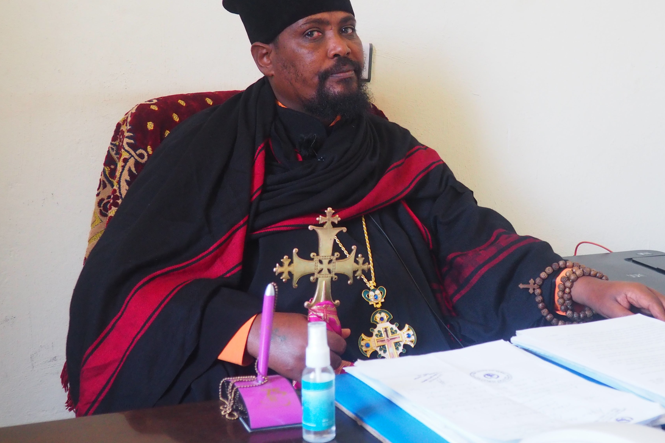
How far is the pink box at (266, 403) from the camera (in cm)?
92.7
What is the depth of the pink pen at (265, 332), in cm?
96.9
